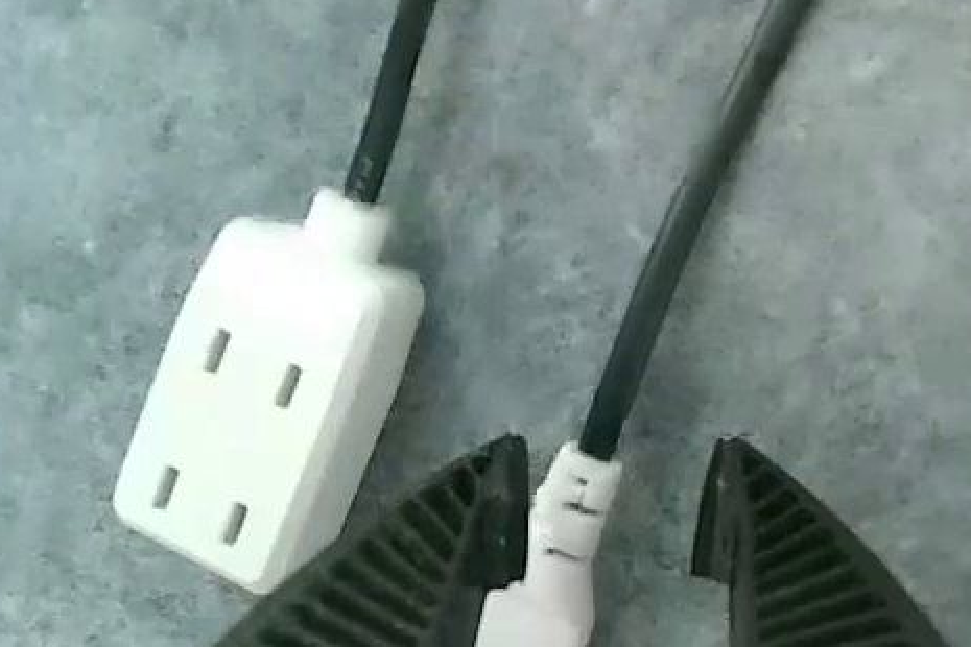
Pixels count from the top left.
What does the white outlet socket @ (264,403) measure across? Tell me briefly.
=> I'd put it at 1.3 in.
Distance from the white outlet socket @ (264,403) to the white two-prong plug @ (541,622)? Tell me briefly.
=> Estimated: 2.0 in.
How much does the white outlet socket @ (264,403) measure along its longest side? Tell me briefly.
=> 2.2 in or so.
